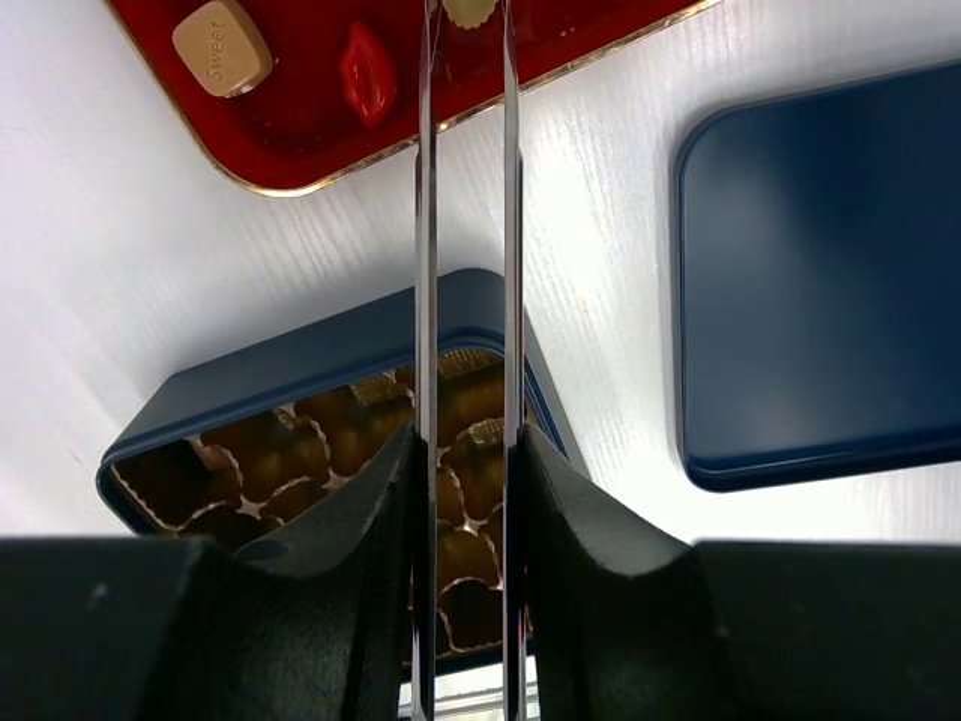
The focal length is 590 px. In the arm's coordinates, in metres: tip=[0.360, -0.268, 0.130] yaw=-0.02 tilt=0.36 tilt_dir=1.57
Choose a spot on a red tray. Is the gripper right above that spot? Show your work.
Red tray: at (286, 138)
Spot straight below the gripper: (471, 325)
Gap right in the picture ≈ -0.069 m
Gap up in the picture ≈ 0.055 m
Picture right, in the arm's axes = (cos(yaw), sin(yaw)) = (cos(-0.02), sin(-0.02)) = (1.000, -0.020)
Picture up, in the arm's axes = (-sin(yaw), cos(yaw)) = (0.020, 1.000)
Move = gap right × picture right + gap up × picture up = -0.069 × (1.000, -0.020) + 0.055 × (0.020, 1.000) = (-0.068, 0.056) m
New position = tip + move = (0.360, -0.268) + (-0.068, 0.056) = (0.292, -0.212) m
Length of the move = √((-0.068)² + 0.056²) = 0.088 m
Lined up (within 0.02 m)? 0.088 ≥ 0.02, so no
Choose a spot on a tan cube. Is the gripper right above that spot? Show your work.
Tan cube: at (218, 41)
Spot straight below the gripper: (471, 325)
Gap right in the picture ≈ -0.083 m
Gap up in the picture ≈ 0.087 m
Picture right, in the arm's axes = (cos(yaw), sin(yaw)) = (cos(-0.02), sin(-0.02)) = (1.000, -0.020)
Picture up, in the arm's axes = (-sin(yaw), cos(yaw)) = (0.020, 1.000)
Move = gap right × picture right + gap up × picture up = -0.083 × (1.000, -0.020) + 0.087 × (0.020, 1.000) = (-0.081, 0.089) m
New position = tip + move = (0.360, -0.268) + (-0.081, 0.089) = (0.279, -0.179) m
Length of the move = √((-0.081)² + 0.089²) = 0.120 m
Lined up (within 0.02 m)? 0.120 ≥ 0.02, so no
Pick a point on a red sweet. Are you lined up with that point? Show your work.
Red sweet: at (368, 71)
Spot straight below the gripper: (471, 325)
Gap right in the picture ≈ -0.035 m
Gap up in the picture ≈ 0.078 m
Picture right, in the arm's axes = (cos(yaw), sin(yaw)) = (cos(-0.02), sin(-0.02)) = (1.000, -0.020)
Picture up, in the arm's axes = (-sin(yaw), cos(yaw)) = (0.020, 1.000)
Move = gap right × picture right + gap up × picture up = -0.035 × (1.000, -0.020) + 0.078 × (0.020, 1.000) = (-0.033, 0.079) m
New position = tip + move = (0.360, -0.268) + (-0.033, 0.079) = (0.327, -0.189) m
Length of the move = √((-0.033)² + 0.079²) = 0.086 m
Lined up (within 0.02 m)? 0.086 ≥ 0.02, so no
